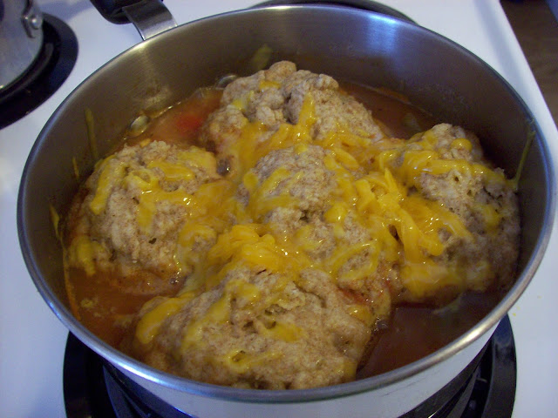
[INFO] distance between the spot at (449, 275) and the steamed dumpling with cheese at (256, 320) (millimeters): 83
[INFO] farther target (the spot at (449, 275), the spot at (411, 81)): spot at (411, 81)
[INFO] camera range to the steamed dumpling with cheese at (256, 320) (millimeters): 292
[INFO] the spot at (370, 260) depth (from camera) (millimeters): 312
